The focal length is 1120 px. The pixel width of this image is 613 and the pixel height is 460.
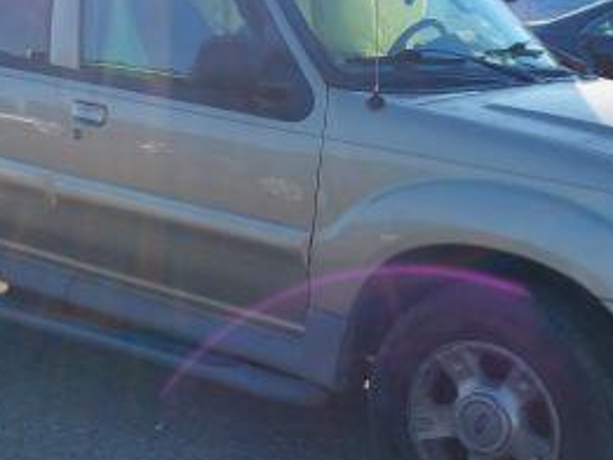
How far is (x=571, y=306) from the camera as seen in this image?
3.30m

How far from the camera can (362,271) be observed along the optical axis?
142 inches

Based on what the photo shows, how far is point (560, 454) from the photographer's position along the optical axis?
3.29 m

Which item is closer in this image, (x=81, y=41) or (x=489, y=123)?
(x=489, y=123)

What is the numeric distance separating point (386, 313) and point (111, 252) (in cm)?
118

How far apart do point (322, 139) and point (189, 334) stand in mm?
951

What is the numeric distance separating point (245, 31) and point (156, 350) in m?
1.21

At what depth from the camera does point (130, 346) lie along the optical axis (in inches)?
164

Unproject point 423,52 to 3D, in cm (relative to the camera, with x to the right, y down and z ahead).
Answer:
(41, -62, 396)

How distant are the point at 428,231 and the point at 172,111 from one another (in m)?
1.08

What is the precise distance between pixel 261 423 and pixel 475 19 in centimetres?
181

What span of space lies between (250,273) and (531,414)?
3.60ft

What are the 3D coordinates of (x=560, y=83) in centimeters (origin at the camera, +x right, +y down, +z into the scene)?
(96, -55, 423)

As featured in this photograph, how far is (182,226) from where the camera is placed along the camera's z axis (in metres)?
4.01

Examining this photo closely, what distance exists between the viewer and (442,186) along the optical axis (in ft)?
11.2

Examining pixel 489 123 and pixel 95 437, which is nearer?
pixel 489 123

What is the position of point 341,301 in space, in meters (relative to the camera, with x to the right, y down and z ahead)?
(0.12, 0.24, 3.69)

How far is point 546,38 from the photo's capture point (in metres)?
10.8

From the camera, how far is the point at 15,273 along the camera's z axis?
4.66 m

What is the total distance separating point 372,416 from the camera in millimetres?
3730

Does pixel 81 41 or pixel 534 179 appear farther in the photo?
pixel 81 41
